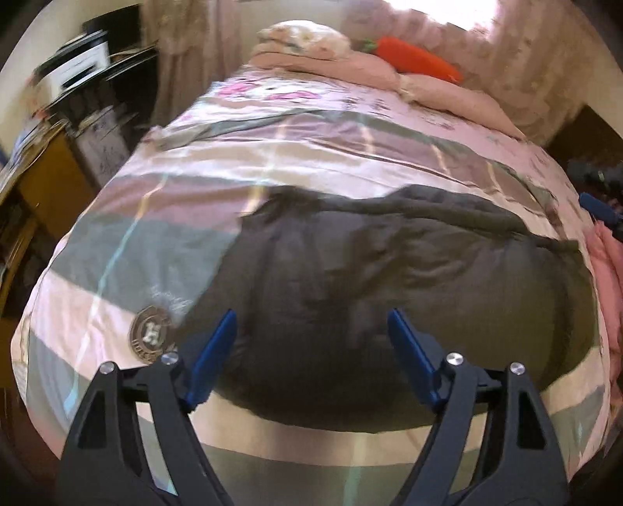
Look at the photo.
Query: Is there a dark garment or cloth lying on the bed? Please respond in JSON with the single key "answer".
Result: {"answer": "yes"}
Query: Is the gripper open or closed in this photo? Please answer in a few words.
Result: The grippers are open.
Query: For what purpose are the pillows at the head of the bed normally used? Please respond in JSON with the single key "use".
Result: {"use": "supporting the head while sleeping or resting"}
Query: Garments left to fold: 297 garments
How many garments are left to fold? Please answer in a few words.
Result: 297 garments
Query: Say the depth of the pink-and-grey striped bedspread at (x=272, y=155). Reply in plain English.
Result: From the lens, the pink-and-grey striped bedspread at (x=272, y=155) is about 44.1 centimetres away.
